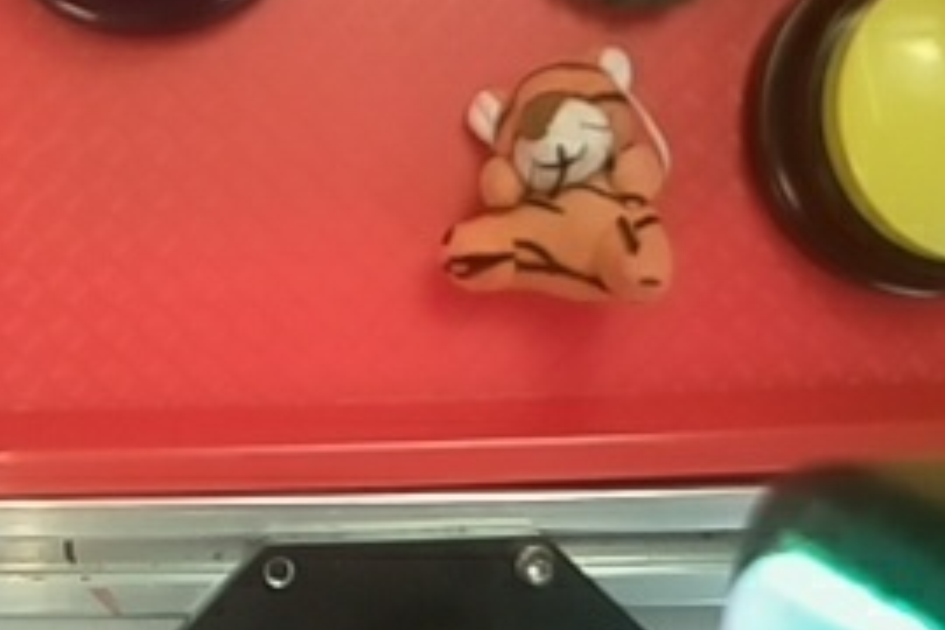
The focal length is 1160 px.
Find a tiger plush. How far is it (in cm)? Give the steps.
Pixel: (568, 225)
Opposite edges: (556, 64), (556, 292)
Span in the image = 292 − 64 = 228 px
True span ≈ 5.4 cm
Depth = focal length × true span / span in the image = 1160 × 5.4 / 228 = 27.5 cm
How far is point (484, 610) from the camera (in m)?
0.264
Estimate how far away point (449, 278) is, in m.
0.290
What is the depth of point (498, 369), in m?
0.290
